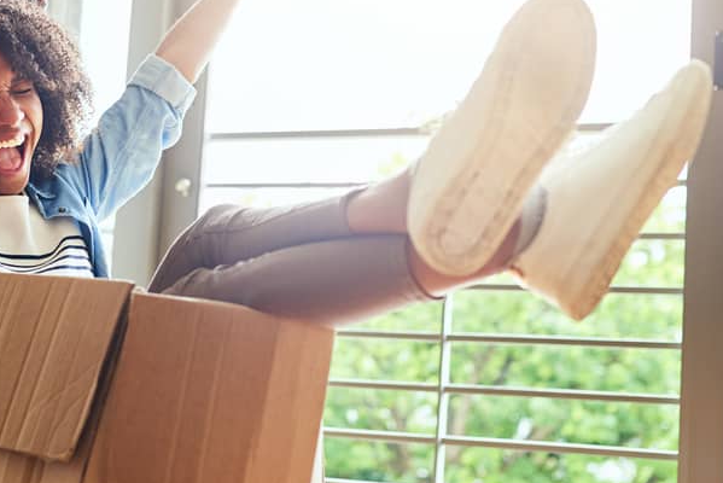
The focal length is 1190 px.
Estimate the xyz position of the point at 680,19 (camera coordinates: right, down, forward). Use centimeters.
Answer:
(102, -71, 392)

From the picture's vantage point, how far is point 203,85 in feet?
11.1

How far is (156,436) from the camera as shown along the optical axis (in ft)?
3.82

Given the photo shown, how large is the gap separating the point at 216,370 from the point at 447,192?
0.96 ft

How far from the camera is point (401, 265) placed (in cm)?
122

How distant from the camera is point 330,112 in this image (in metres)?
4.93

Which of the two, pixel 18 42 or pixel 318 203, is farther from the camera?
pixel 18 42

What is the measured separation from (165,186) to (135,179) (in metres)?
1.47

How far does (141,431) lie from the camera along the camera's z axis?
1159 millimetres

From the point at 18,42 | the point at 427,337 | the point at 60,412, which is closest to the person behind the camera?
the point at 60,412

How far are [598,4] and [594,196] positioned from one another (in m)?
2.97

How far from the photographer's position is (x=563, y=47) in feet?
3.86

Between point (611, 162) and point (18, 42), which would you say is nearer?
point (611, 162)

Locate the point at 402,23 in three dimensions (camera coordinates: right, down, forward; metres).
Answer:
(0.17, -0.91, 5.01)

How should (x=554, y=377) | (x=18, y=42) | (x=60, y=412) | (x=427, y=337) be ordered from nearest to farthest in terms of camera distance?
(x=60, y=412), (x=18, y=42), (x=427, y=337), (x=554, y=377)

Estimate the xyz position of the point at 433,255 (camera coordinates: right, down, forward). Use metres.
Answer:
(0.07, 0.01, 1.14)

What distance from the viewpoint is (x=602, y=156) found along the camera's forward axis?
1.19 m

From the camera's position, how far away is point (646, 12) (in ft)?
15.6

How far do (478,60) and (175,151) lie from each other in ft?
5.73

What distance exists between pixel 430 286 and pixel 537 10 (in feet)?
0.96

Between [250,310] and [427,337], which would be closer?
[250,310]

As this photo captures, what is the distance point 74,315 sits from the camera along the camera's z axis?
1198mm

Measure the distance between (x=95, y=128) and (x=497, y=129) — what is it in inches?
36.4
